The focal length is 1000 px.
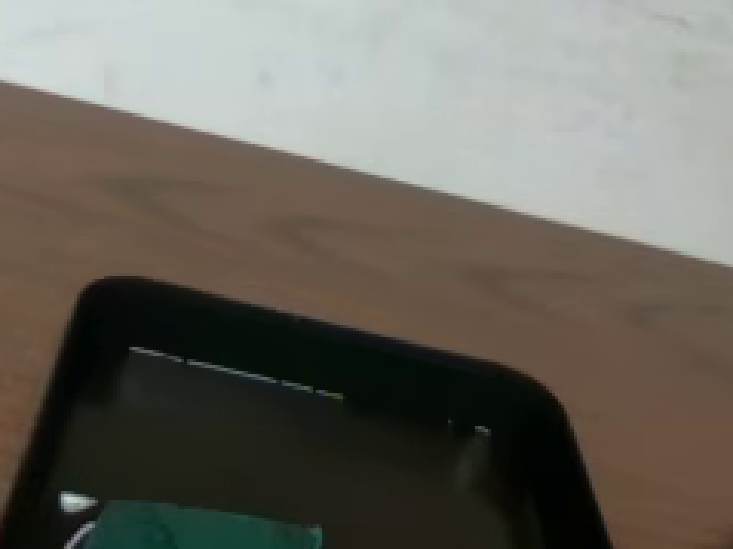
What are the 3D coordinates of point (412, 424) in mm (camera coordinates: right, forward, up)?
(17, 402, -60)

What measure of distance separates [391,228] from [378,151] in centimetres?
6.9

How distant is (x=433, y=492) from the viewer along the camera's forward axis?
1.222 ft

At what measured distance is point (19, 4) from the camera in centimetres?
55.3

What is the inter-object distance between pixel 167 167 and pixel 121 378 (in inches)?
8.18

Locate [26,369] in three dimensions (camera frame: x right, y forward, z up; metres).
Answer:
(-0.130, 0.368, -0.036)

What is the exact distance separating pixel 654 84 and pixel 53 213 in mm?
358

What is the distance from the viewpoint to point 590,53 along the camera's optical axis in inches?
23.53

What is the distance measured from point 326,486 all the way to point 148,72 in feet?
1.042

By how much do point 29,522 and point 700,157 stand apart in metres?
0.483

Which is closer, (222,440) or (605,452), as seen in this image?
(222,440)

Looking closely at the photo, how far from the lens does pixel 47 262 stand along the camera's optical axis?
433 millimetres

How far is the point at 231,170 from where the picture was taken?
0.570m

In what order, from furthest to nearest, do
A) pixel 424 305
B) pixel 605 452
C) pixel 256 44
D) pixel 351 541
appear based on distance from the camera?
pixel 256 44
pixel 424 305
pixel 605 452
pixel 351 541

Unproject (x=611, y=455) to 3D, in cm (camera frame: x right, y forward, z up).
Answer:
(10.5, 44.5, -7.9)

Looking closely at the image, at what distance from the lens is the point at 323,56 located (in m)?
0.584

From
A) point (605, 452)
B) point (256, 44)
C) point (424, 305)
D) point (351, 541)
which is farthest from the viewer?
point (256, 44)

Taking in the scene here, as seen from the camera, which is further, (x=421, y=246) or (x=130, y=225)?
(x=421, y=246)

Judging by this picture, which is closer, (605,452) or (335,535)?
(335,535)

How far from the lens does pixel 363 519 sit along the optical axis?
34.7 cm

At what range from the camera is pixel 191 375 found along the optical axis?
0.382 m

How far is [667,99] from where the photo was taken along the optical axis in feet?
2.023

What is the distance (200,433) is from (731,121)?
417 millimetres
